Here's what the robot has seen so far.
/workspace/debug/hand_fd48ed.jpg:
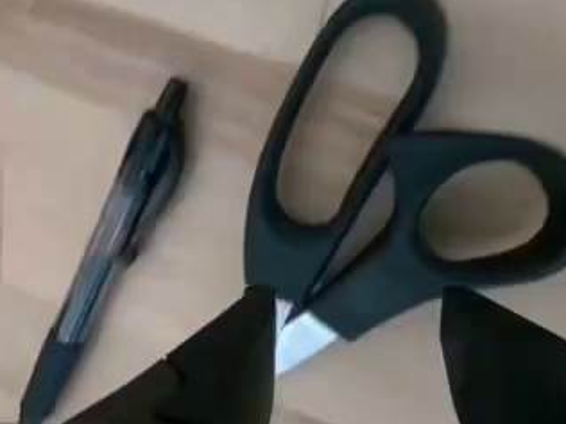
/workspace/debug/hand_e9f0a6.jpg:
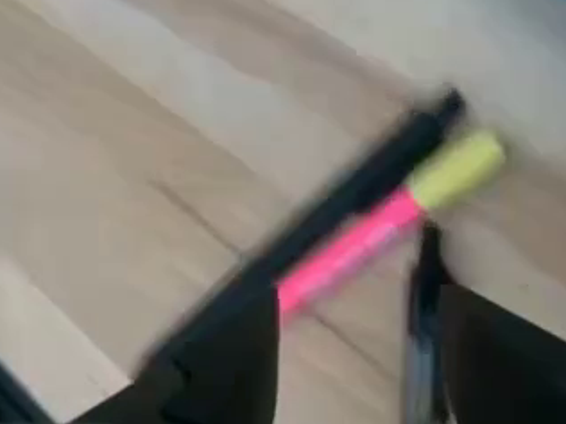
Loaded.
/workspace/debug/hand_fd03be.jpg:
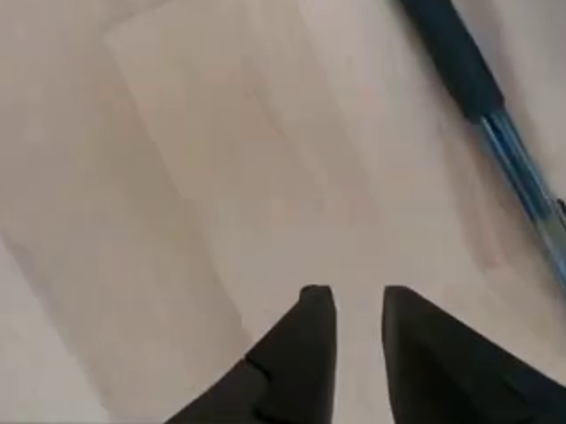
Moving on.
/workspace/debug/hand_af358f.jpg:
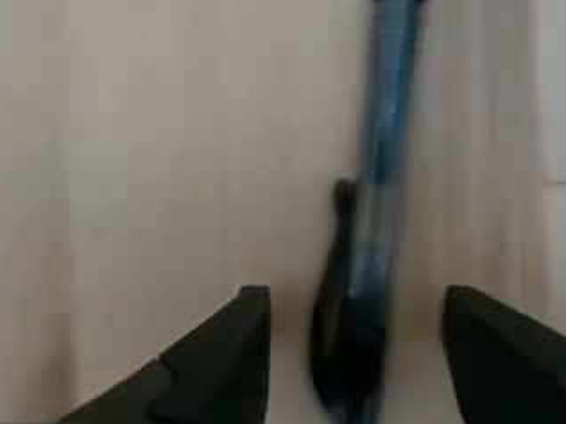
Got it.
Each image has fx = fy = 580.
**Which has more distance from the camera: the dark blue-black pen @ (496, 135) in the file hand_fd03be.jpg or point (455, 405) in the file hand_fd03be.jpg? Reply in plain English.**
Of point (455, 405) in the file hand_fd03be.jpg and the dark blue-black pen @ (496, 135) in the file hand_fd03be.jpg, the more distant from the viewpoint is the dark blue-black pen @ (496, 135) in the file hand_fd03be.jpg.

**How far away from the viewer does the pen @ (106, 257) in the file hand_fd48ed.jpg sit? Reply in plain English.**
Relative to the camera, the pen @ (106, 257) in the file hand_fd48ed.jpg sits at a depth of 6.3 inches.

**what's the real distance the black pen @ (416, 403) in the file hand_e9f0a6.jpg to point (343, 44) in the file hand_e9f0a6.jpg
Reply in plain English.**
Point (343, 44) in the file hand_e9f0a6.jpg lies at a distance from the black pen @ (416, 403) in the file hand_e9f0a6.jpg of about 4.0 inches.

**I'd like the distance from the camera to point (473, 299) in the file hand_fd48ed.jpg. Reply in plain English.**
From the lens, point (473, 299) in the file hand_fd48ed.jpg is about 3.8 inches away.

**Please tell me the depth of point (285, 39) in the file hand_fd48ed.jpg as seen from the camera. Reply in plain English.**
The distance between the lens and point (285, 39) in the file hand_fd48ed.jpg is 5.1 inches.

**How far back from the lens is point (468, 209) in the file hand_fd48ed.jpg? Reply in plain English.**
The camera is separated from point (468, 209) in the file hand_fd48ed.jpg by 5.1 inches.

